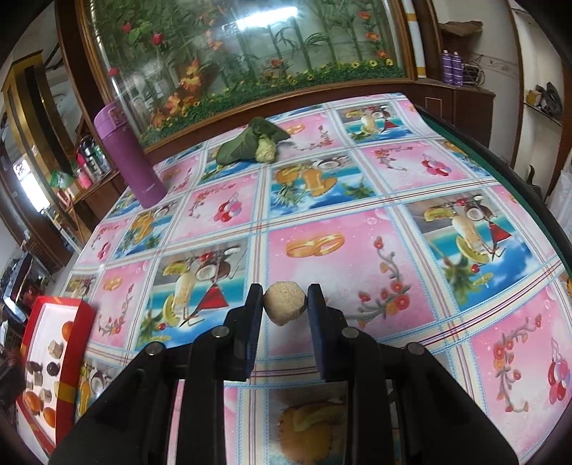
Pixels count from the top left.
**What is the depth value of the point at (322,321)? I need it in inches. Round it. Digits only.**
3

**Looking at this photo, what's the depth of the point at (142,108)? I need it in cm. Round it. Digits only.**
104

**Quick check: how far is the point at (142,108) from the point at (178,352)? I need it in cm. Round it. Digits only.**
157

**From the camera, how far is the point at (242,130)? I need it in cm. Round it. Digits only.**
45

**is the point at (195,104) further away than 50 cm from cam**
Yes.

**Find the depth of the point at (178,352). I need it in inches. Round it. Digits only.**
3

